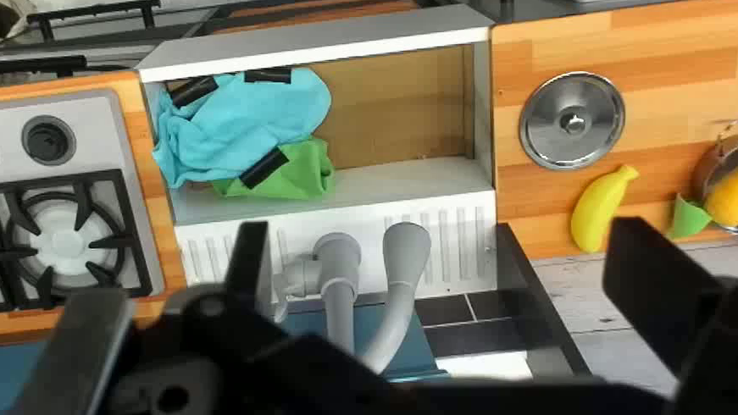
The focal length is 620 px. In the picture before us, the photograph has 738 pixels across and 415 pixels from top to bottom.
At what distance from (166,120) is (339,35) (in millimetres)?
204

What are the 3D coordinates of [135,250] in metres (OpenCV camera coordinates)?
(-0.238, 0.043, 0.624)

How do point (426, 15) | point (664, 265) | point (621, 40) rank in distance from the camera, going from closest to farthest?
point (664, 265) → point (621, 40) → point (426, 15)

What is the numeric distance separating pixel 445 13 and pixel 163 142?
331 millimetres

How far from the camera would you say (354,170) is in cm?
70.6

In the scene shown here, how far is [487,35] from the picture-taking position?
584 mm

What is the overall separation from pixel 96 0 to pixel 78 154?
2.117ft

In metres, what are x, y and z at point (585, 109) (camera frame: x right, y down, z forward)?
(0.204, -0.093, 0.595)

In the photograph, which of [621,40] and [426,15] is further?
[426,15]

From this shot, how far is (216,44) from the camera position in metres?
0.686

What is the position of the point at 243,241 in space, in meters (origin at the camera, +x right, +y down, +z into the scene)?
(-0.029, 0.008, 0.144)

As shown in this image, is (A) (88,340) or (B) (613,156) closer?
(A) (88,340)

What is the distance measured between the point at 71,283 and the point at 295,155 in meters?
0.267

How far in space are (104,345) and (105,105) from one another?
1.729 feet

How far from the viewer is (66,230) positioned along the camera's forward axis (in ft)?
1.995

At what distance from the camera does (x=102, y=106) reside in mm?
571

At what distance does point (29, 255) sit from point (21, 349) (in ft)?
0.350

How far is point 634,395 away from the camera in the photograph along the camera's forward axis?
0.327ft

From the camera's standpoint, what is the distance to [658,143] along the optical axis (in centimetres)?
61.8

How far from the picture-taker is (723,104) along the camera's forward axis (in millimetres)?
605

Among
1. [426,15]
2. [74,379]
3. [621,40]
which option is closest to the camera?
[74,379]

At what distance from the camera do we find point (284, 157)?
0.633m

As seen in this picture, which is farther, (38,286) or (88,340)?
(38,286)
